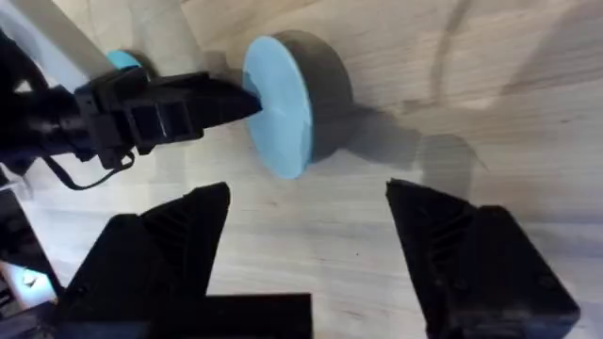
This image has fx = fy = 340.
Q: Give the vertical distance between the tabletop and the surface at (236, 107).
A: Measured up from the tabletop, the surface at (236, 107) is at 1.4 inches.
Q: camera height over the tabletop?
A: The camera is 9.7 inches above the tabletop.
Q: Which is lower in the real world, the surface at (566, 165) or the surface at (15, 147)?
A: The one that's lower is the surface at (566, 165).
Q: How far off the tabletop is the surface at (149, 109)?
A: The surface at (149, 109) is 3.6 inches above the tabletop.
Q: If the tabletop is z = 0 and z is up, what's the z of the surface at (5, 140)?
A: Relative to the tabletop, the height of the surface at (5, 140) is 6.2 inches.
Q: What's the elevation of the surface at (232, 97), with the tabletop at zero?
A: The surface at (232, 97) is 1.5 inches above the tabletop.
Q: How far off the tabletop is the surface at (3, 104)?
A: The surface at (3, 104) is 5.9 inches above the tabletop.
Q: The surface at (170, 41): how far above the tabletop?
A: The surface at (170, 41) is 0.0 inches above the tabletop.
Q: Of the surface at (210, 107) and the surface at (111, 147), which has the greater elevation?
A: The one that's higher is the surface at (111, 147).
